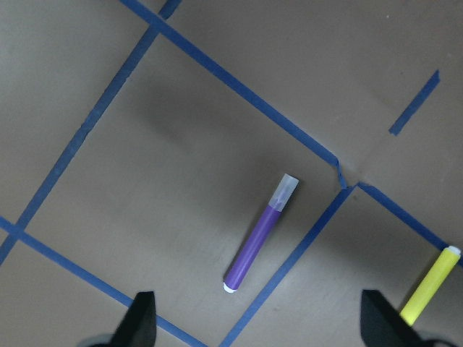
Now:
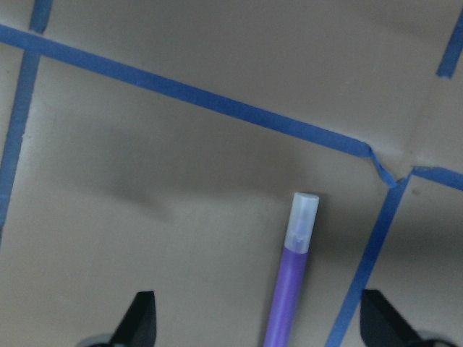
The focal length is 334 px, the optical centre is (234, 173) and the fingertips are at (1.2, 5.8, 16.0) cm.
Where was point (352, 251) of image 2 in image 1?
[306, 222]
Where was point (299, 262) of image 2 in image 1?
[275, 217]
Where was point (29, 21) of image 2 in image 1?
[160, 9]
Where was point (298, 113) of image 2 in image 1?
[303, 125]
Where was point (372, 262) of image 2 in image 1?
[316, 233]
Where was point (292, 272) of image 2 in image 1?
[268, 221]
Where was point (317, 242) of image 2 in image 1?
[288, 209]
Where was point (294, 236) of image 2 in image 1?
[276, 199]
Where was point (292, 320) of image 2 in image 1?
[258, 252]
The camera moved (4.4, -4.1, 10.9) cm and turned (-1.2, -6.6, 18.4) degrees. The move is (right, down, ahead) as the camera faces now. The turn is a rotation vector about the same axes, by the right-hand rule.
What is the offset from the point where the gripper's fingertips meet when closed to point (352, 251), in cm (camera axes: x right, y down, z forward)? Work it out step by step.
Match in image 1: (306, 222)
Lens distortion: small
Corrected for the turn = (306, 222) rotated by (1.2, 6.6, -18.4) degrees = (358, 184)
Shift in y = 184 − 251 = -67 px
Pixels from centre = 184 − 173 = 11 px
Depth = (focal length × move down − pixels from centre × move ahead) ÷ shift = (334 × (-4.1) − 11 × 10.9) ÷ (-67) = (-1369.4 − 119.9) ÷ (-67) = -1489.3 ÷ (-67) = 22.2 cm
Right of the camera = (x − centre x) × depth ÷ focal length = (352 − 234) × 22.2 ÷ 334 = 7.8 cm
Down from the camera = (y − centre y) × depth ÷ focal length = (251 − 173) × 22.2 ÷ 334 = 5.2 cm
From the fingertips = (right, down, depth) − fingertips = (7.8, 5.2, 22.2) − (1.2, 5.8, 16.0) = (6.6, -0.6, 6.2) cm
Would closing now pinch that exact spot? no
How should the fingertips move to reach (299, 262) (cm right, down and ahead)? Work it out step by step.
Match in image 1: (275, 217)
Lens distortion: small
Corrected for the turn = (275, 217) rotated by (1.2, 6.6, -18.4) degrees = (325, 189)
Shift in y = 189 − 262 = -73 px
Pixels from centre = 189 − 173 = 16 px
Depth = (focal length × move down − pixels from centre × move ahead) ÷ shift = (334 × (-4.1) − 16 × 10.9) ÷ (-73) = (-1369.4 − 174.4) ÷ (-73) = -1543.8 ÷ (-73) = 21.1 cm
Right of the camera = (x − centre x) × depth ÷ focal length = (299 − 234) × 21.1 ÷ 334 = 4.1 cm
Down from the camera = (y − centre y) × depth ÷ focal length = (262 − 173) × 21.1 ÷ 334 = 5.6 cm
From the fingertips = (right, down, depth) − fingertips = (4.1, 5.6, 21.1) − (1.2, 5.8, 16.0) = (2.9, -0.2, 5.1) cm
Would closing now pinch that exact spot? no
